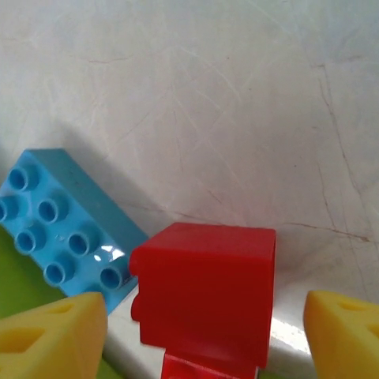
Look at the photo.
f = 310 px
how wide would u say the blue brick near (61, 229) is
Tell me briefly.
Maybe 1.4 inches.
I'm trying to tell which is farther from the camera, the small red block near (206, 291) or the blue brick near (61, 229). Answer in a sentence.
The more distant is the blue brick.
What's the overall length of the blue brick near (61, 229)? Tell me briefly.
Roughly 2.4 inches at its longest.
